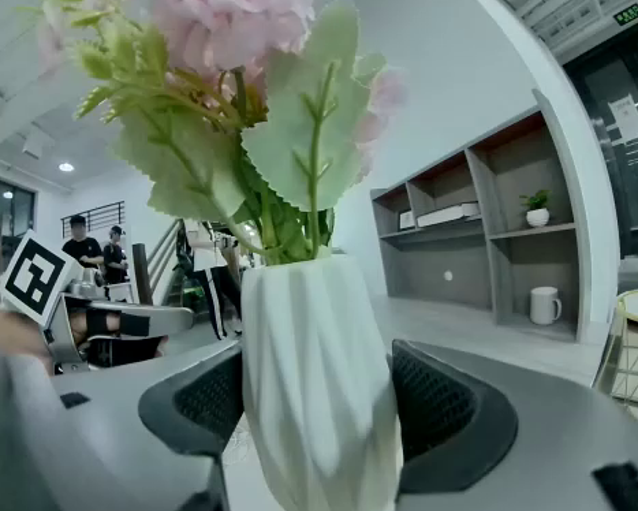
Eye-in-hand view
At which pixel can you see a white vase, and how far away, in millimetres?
column 319, row 402, 63 millimetres
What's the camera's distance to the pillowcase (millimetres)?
I don't see the pillowcase anywhere in the frame.
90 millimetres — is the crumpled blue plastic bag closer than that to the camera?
There isn't a crumpled blue plastic bag in this view.
